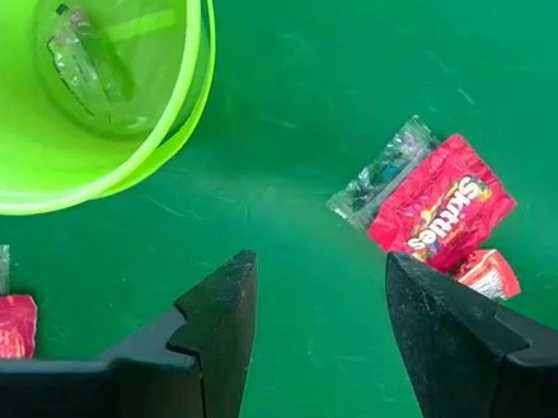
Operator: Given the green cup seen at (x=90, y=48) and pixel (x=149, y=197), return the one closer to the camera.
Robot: green cup seen at (x=90, y=48)
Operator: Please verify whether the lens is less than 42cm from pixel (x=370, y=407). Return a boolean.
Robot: true
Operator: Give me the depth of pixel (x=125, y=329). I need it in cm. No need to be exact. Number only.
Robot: 30
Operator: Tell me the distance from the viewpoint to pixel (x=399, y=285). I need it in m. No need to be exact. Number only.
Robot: 0.09
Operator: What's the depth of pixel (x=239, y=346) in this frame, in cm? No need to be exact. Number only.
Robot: 8
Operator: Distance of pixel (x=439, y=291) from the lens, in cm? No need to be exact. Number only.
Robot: 8
